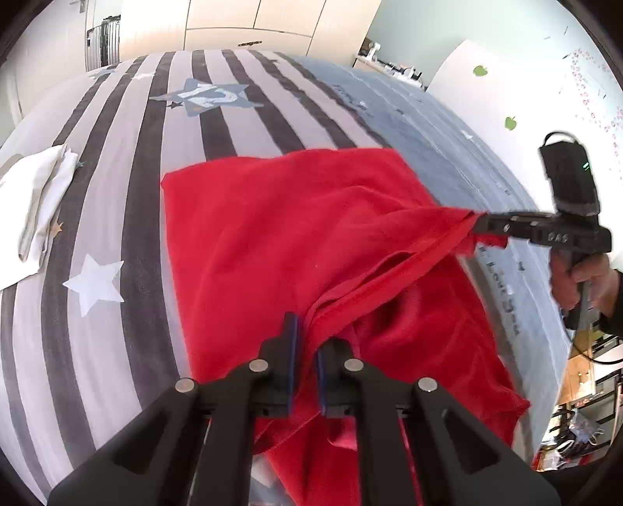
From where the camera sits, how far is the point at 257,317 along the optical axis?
149mm

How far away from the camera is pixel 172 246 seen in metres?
0.171

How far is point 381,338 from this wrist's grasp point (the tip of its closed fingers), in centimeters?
6.8

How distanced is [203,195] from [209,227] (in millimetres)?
39

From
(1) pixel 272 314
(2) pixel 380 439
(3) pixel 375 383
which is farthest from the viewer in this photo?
(1) pixel 272 314

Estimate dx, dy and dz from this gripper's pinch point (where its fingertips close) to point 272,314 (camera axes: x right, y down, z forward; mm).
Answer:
(-23, 1, 20)

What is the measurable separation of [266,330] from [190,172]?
6.64 inches

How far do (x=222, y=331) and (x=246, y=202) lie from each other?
10.6 centimetres

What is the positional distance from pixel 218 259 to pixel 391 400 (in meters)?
0.143

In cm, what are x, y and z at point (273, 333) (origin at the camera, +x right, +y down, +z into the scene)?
(-2.2, 4.6, 14.3)

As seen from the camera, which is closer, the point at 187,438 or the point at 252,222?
the point at 187,438

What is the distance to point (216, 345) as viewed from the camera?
0.136m

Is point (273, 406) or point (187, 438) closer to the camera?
point (187, 438)

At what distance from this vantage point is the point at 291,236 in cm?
18.1

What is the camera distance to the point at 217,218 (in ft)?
0.597

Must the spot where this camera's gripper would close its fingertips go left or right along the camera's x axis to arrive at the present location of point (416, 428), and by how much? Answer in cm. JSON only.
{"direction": "right", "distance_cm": 3.3}

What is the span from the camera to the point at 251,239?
175 millimetres

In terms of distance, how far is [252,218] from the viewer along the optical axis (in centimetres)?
18.3

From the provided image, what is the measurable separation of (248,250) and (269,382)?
0.371ft

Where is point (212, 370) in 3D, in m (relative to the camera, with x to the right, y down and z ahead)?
(-0.058, 0.067, 0.125)

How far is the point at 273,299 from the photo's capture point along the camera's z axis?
156 mm

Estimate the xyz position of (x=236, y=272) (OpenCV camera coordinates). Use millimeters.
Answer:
(-51, 10, 162)

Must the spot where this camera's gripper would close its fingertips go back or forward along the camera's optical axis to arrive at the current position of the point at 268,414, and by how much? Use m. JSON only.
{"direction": "back", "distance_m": 0.062}

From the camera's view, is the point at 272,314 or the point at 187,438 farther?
the point at 272,314

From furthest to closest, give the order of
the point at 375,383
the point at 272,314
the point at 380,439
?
the point at 272,314 → the point at 375,383 → the point at 380,439

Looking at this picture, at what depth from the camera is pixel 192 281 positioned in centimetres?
15.9

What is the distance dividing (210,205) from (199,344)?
11.4 centimetres
